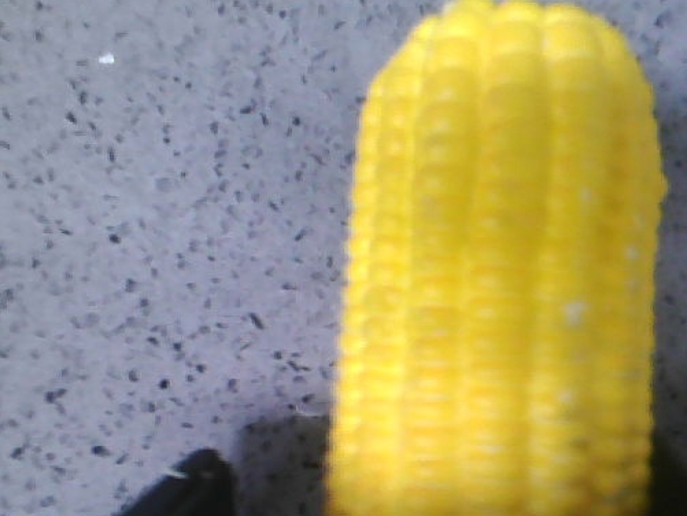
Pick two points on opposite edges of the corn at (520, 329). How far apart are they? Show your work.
Actual span ~ 4.6 cm
Edges: (341, 322), (652, 335)
Span in pixels = sqrt((652 - 341)**2 + (335 - 322)**2) = 311 px
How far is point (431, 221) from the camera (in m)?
0.093
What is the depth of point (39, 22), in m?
0.145
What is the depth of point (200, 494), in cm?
9.8
